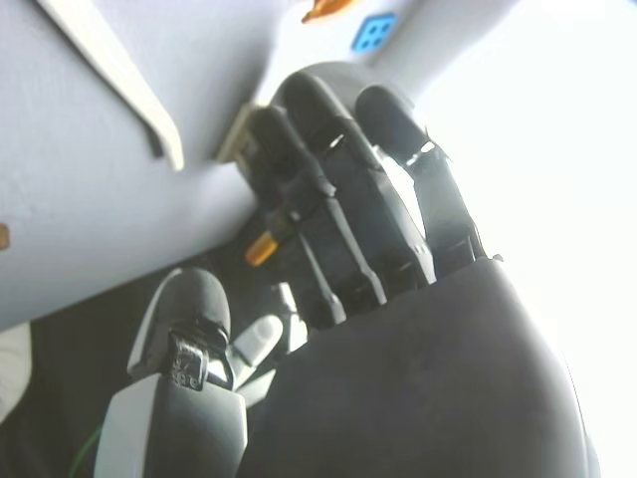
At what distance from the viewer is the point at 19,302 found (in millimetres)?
493

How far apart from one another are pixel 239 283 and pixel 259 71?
0.685 metres

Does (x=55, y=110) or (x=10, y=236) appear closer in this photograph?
(x=55, y=110)

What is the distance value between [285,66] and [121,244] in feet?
1.306

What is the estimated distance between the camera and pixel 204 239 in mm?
775

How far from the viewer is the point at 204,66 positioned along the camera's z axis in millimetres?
276

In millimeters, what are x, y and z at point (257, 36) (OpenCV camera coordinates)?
(-69, -183, 278)

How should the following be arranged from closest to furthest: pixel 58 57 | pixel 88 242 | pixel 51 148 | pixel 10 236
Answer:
pixel 58 57
pixel 51 148
pixel 10 236
pixel 88 242

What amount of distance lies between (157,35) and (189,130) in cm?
13.3

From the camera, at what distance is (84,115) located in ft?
0.826

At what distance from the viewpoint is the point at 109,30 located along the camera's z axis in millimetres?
198

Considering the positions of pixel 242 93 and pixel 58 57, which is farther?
pixel 242 93

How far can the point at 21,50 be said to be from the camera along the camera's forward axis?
18.2 centimetres

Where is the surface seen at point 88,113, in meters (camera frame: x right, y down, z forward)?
(-0.197, -0.107, 0.252)

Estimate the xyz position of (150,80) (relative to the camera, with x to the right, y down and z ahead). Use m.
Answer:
(-0.150, -0.135, 0.257)

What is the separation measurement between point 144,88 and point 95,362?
28.78 inches

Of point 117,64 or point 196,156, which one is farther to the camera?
point 196,156

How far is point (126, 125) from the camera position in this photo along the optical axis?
11.45 inches

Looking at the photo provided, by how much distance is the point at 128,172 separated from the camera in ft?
1.176

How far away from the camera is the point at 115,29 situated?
201mm

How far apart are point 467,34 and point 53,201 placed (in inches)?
19.43

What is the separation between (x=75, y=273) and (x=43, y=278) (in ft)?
0.175

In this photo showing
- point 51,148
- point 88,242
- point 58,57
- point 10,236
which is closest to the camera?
point 58,57
